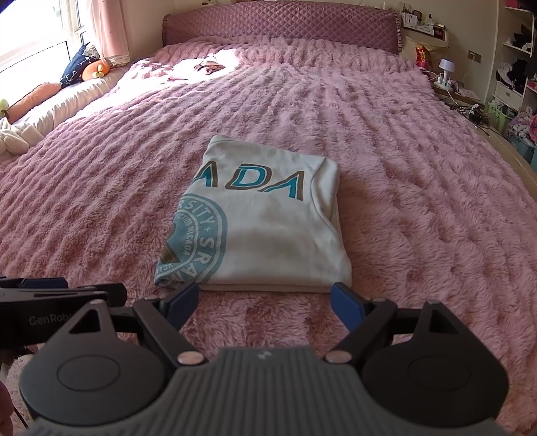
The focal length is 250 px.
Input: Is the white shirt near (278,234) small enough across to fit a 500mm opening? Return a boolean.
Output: True
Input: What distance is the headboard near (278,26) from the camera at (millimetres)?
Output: Close to 1545mm.
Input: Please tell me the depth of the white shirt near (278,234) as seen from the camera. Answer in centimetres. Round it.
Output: Its depth is about 31cm.
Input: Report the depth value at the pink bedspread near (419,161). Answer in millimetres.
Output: Depth: 483mm.
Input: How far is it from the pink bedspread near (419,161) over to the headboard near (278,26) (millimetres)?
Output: Looks like 1807mm.
